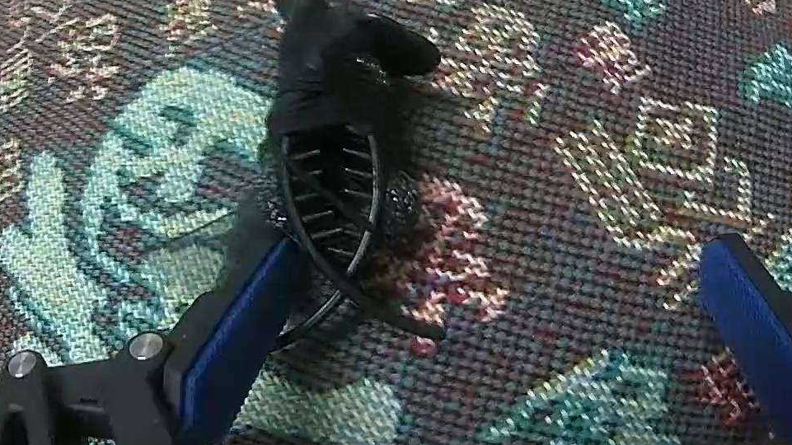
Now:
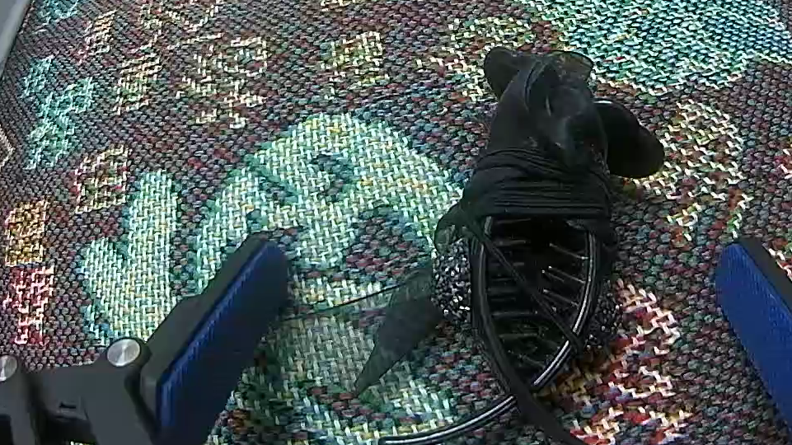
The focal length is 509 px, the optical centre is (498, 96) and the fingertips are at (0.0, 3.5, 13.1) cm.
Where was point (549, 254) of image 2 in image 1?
[344, 158]
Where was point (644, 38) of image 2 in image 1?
out of view
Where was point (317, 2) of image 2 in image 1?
out of view
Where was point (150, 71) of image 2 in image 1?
[25, 65]
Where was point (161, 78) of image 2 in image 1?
[34, 70]
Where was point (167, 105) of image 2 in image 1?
[43, 92]
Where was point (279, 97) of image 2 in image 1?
[130, 63]
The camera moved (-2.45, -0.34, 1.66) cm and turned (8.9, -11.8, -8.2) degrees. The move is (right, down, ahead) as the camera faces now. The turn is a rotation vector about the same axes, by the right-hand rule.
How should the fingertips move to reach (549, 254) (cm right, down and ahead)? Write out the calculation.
Match in image 1: (344, 158)
Lens distortion: too large to triangulate
Depth by eye ≈ 9.5 cm
Right of the camera = (x − centre x) × depth / focal length = (549 − 498) × 9.5 / 509 = 1.0 cm
Down from the camera = (y − centre y) × depth / focal length = (254 − 96) × 9.5 / 509 = 2.9 cm
Offset = (right, down, depth) − fingertips = (1.0, 2.9, 9.5) − (0.0, 3.5, 13.1) = (1.0, -0.6, -3.6) cm
Between the fingers? maybe
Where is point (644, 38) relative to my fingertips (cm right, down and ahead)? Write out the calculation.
Match in image 1: out of view, so can't triangulate
Depth by eye ≈ 15.0 cm
Right of the camera ≈ 4.5 cm
Down from the camera ≈ -1.8 cm
Offset = (right, down, depth) − fingertips = (4.5, -1.8, 15.0) − (0.0, 3.5, 13.1) = (4.5, -5.3, 1.9) cm
Between the fingers? no
